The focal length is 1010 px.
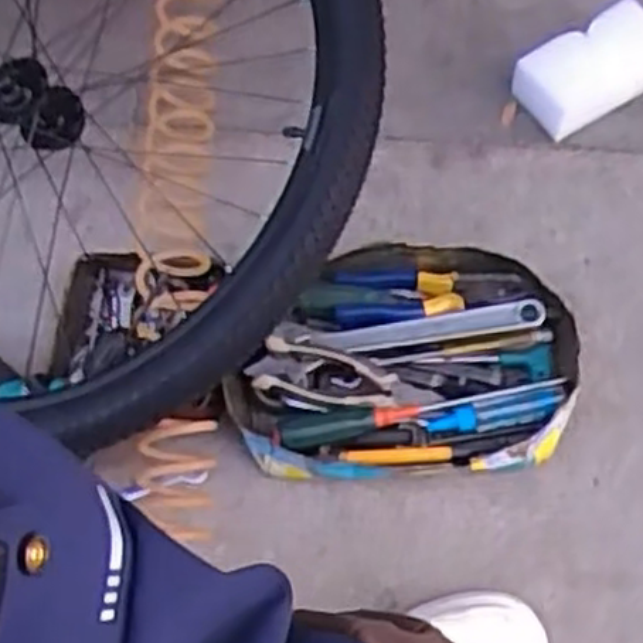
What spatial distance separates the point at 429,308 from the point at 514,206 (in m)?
0.156

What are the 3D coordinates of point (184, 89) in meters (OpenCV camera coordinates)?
(-0.139, -0.237, 1.051)

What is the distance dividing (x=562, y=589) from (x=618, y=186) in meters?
0.410

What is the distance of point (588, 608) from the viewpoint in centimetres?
89.1

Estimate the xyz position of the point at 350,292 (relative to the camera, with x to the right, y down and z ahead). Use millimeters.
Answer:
(28, -28, 977)

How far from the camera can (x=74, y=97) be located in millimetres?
977

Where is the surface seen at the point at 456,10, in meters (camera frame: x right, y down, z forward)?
(0.154, -0.353, 1.143)

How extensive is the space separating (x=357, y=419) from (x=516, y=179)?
1.063ft

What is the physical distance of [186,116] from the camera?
3.490 ft

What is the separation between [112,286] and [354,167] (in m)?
0.308

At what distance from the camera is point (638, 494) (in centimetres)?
92.4

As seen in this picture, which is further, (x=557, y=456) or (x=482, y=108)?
(x=482, y=108)

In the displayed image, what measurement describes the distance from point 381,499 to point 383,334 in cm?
15.4

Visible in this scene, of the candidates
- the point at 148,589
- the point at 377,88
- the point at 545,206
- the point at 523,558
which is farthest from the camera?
the point at 545,206

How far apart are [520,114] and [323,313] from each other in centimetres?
32.5

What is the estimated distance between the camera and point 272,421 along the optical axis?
93.5 cm

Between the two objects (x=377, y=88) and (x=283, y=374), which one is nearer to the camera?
(x=377, y=88)

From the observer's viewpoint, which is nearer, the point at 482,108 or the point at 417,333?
the point at 417,333

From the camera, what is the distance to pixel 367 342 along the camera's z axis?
3.104 ft

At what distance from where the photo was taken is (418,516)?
928 millimetres

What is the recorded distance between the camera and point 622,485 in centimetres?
92.9

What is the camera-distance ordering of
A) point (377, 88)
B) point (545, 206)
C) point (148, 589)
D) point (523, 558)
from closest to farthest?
point (148, 589), point (377, 88), point (523, 558), point (545, 206)

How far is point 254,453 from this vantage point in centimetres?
92.0
